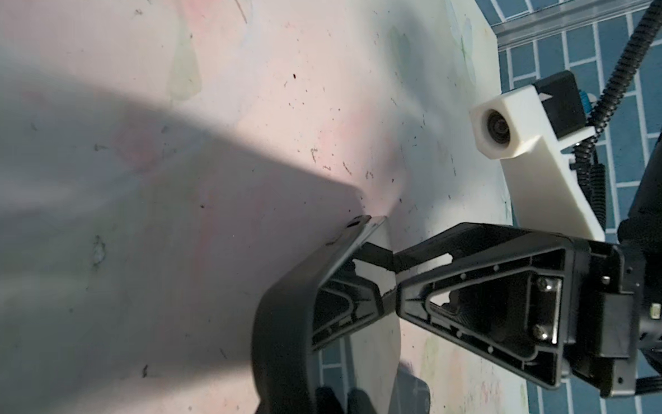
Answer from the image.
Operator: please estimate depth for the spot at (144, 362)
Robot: Looks like 11.0 centimetres.
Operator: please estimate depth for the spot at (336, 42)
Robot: Looks like 21.1 centimetres.
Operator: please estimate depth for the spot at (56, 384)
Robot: Looks like 9.2 centimetres.
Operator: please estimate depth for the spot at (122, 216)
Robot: Looks like 10.7 centimetres.
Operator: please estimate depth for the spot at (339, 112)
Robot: Looks like 20.8 centimetres.
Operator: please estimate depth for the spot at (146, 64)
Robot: Looks like 11.6 centimetres.
